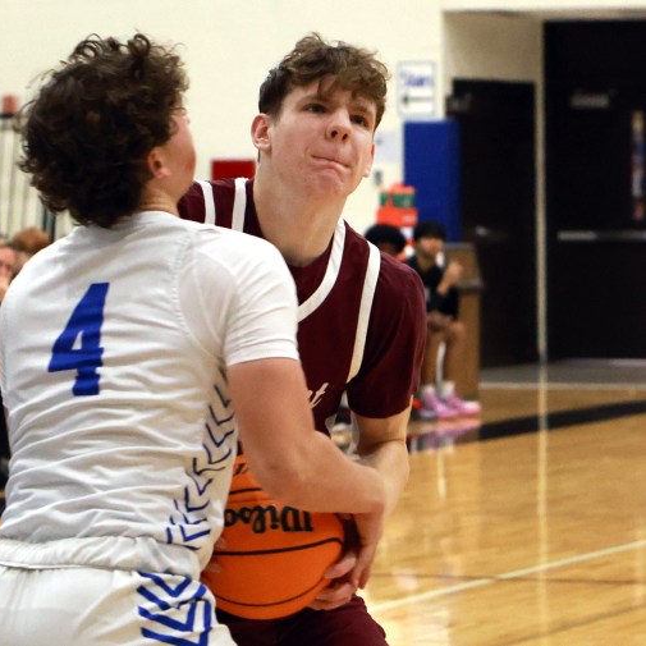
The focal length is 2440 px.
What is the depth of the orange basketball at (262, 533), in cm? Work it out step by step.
Endpoints: (240, 454), (288, 616)
True span ≈ 25.5 cm
Apparent span = √((288 − 240)² + (616 − 454)²) = 169 px
Distance = focal length × true span ÷ apparent span = 2440 × 25.5 ÷ 169 = 368.2 cm
